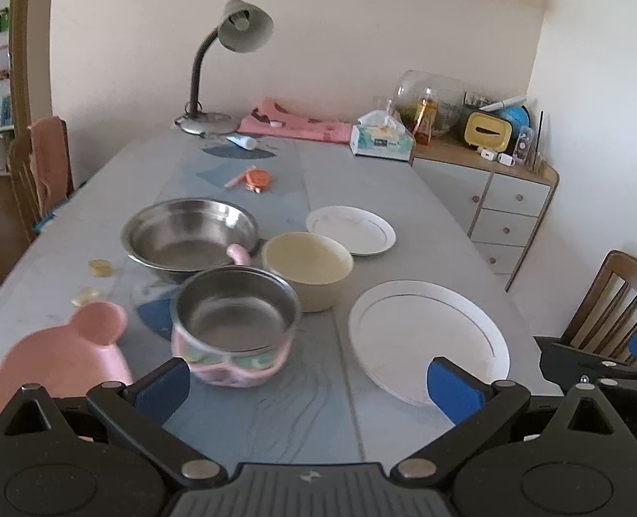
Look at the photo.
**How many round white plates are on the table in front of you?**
There are two round white plates.

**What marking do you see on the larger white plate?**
It has a thin dark line running around near its rim.

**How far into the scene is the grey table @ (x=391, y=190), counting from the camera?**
It's about 82.8 cm away.

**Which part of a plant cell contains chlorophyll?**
the chloroplasts

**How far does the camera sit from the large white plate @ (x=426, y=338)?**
Maybe 44.7 cm.

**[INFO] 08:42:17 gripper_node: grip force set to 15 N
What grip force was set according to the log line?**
15 N

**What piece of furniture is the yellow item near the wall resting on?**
the white-fronted drawer cabinet

